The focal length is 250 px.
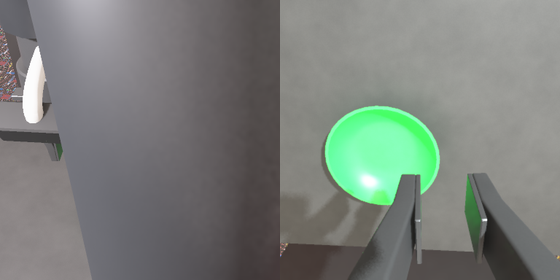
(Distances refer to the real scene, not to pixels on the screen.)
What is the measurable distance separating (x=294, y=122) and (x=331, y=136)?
0.06m

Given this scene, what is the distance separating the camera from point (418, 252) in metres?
0.10

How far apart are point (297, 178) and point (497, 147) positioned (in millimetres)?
244

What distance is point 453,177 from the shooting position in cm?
30.3

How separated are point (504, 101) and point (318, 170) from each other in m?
0.23

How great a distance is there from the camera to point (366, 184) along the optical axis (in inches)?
11.45

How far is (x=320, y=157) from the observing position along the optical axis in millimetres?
293

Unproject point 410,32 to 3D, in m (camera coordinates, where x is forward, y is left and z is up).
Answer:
(0.232, 0.009, 0.100)

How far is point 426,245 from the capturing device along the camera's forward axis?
355 mm

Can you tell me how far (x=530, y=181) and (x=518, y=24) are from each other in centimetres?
17.8

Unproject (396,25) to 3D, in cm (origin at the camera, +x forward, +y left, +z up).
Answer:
(22.9, 2.2, 10.5)

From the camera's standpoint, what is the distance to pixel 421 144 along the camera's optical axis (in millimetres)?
272

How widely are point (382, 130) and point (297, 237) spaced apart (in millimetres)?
215

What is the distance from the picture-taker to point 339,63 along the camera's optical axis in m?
0.24

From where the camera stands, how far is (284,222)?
340mm

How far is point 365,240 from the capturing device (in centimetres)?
35.3

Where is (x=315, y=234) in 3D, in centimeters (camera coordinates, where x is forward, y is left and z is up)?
(34.9, 14.5, -13.2)
